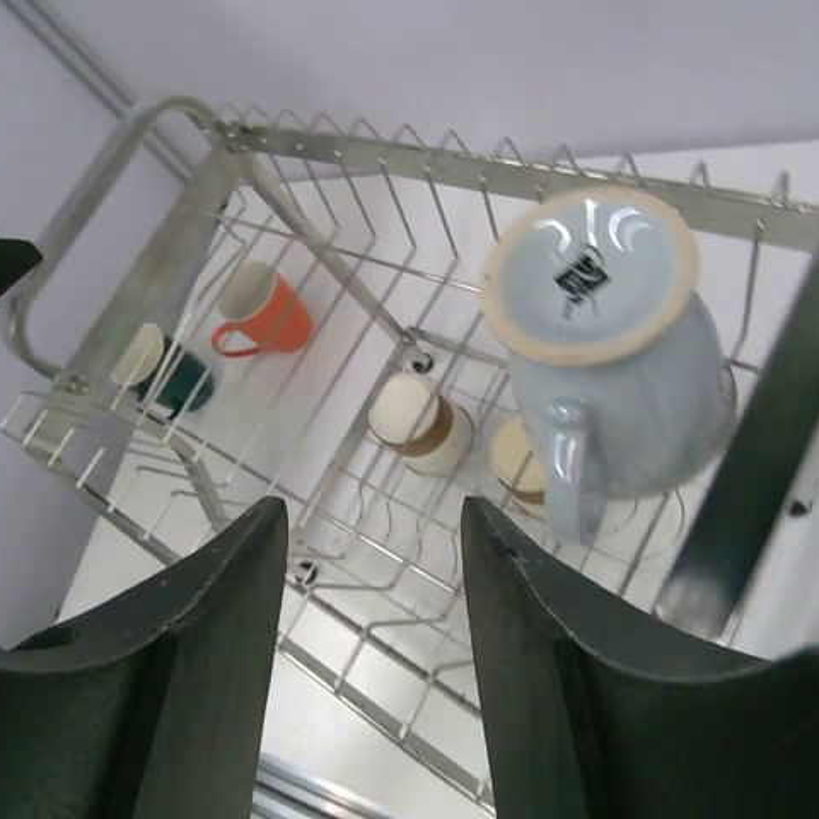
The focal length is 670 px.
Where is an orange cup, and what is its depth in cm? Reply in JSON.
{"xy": [261, 307], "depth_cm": 74.6}
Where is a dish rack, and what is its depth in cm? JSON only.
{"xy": [379, 226], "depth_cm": 86.1}
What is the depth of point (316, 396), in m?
0.792
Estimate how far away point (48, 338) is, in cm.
85.0
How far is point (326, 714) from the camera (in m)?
0.634
